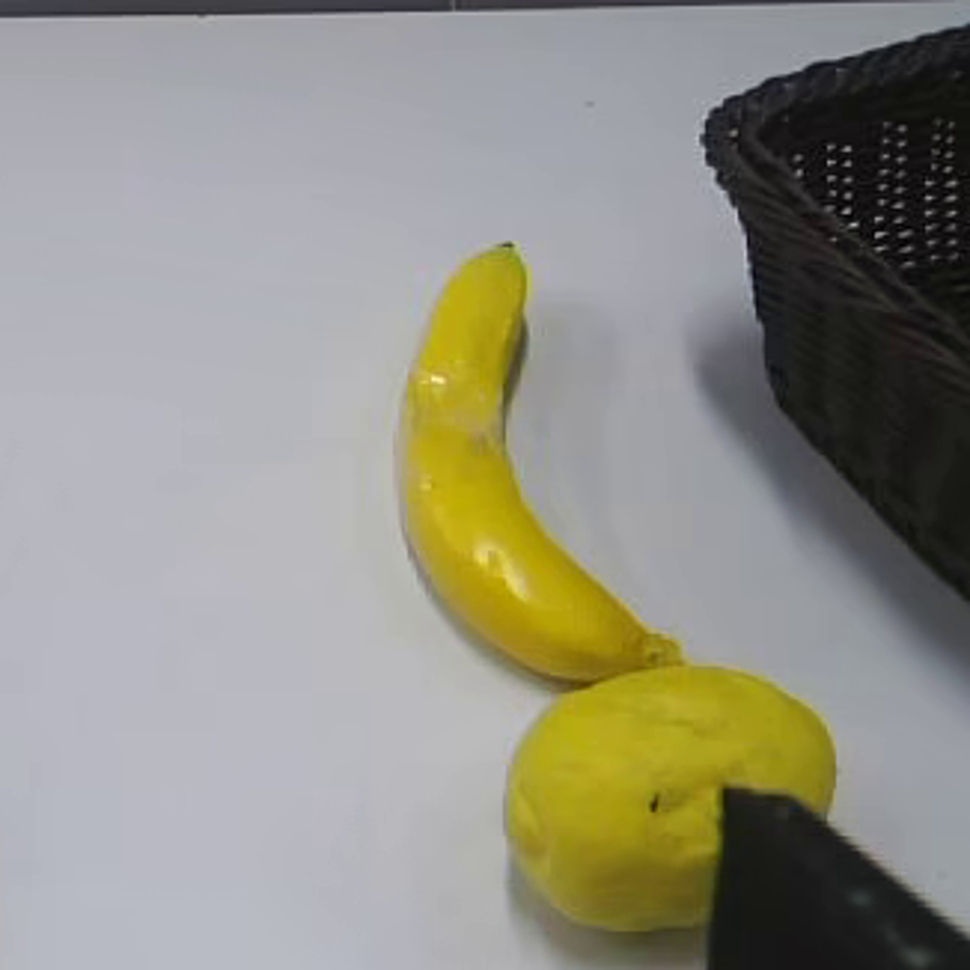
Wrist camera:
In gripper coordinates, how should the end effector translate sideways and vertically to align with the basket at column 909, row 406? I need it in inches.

6.4 inches to the right and 1.8 inches down

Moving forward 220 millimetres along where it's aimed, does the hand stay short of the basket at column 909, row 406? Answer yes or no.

yes

